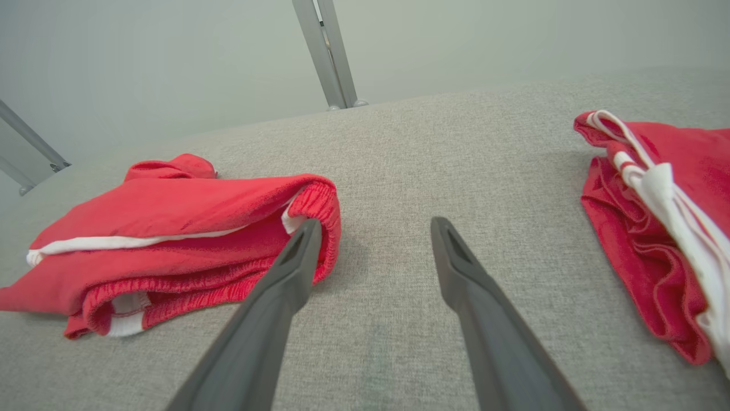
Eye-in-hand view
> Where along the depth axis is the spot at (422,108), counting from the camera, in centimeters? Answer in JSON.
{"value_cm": 31.6}
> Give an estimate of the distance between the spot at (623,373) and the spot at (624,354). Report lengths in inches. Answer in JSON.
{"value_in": 0.3}
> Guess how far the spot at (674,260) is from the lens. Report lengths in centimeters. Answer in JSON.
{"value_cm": 11.4}
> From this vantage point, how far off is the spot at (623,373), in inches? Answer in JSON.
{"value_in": 4.5}
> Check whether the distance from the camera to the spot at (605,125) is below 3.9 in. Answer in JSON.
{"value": false}
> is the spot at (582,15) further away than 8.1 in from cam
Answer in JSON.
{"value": true}
